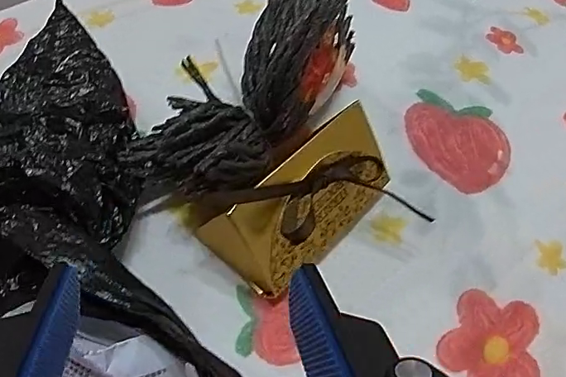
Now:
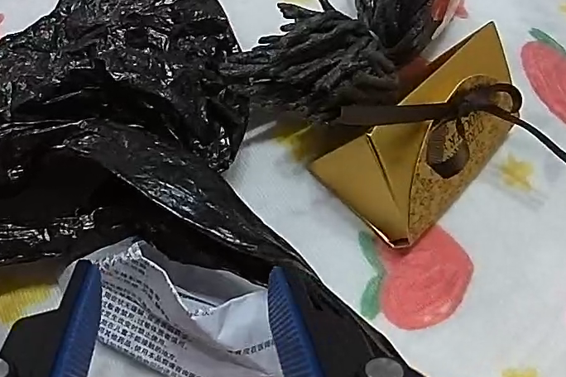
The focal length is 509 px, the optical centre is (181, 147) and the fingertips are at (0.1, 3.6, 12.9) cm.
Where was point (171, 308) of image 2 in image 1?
[71, 350]
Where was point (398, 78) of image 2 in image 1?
[268, 158]
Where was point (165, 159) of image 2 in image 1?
[65, 239]
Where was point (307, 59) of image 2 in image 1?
[190, 144]
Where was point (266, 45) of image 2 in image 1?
[157, 133]
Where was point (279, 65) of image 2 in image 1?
[165, 151]
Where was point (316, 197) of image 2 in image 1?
[201, 258]
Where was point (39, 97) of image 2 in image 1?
out of view
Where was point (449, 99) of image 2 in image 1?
[306, 177]
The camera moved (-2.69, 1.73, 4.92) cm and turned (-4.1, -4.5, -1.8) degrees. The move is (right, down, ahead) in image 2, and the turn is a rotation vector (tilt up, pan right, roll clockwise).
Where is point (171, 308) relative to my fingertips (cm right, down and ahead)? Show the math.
Match in image 1: (71, 350)
Lens distortion: too large to triangulate
Depth ~ 14.3 cm
Right of the camera ~ -0.3 cm
Down from the camera ~ 4.7 cm
Offset = (right, down, depth) - fingertips = (-0.3, 4.7, 14.3) - (0.1, 3.6, 12.9) = (-0.4, 1.1, 1.4) cm
Between the fingers? maybe
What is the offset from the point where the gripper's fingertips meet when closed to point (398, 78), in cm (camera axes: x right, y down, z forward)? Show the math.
Match in image 1: (268, 158)
Lens distortion: too large to triangulate
Depth ~ 18.1 cm
Right of the camera ~ 8.3 cm
Down from the camera ~ -2.6 cm
Offset = (right, down, depth) - fingertips = (8.3, -2.6, 18.1) - (0.1, 3.6, 12.9) = (8.2, -6.2, 5.2) cm
Between the fingers? no
